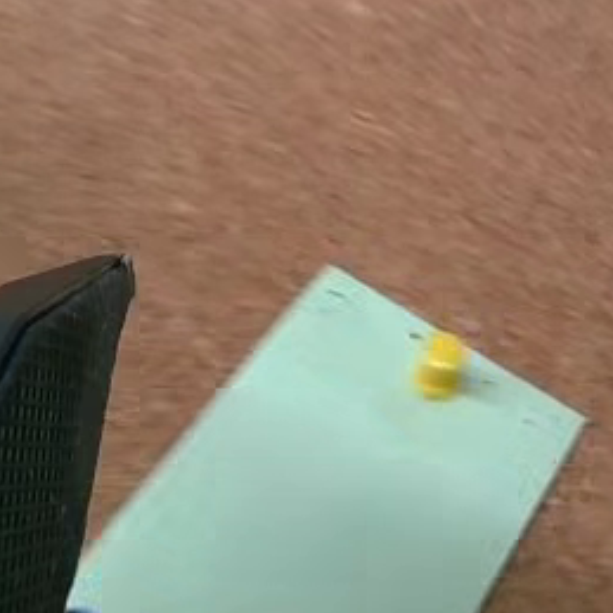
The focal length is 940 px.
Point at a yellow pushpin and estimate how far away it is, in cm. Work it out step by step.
Location: (443, 363)
Edges: (429, 398), (454, 337)
Span in pixels = sqrt((454 - 429)^2 + (398 - 337)^2) = 66 px
Actual span: about 1.1 cm
Distance from the camera = focal length * actual span / span in pixels = 940 * 1.1 / 66 = 15.7 cm
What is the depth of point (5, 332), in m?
0.077
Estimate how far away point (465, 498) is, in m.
0.140
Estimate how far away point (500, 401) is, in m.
0.150
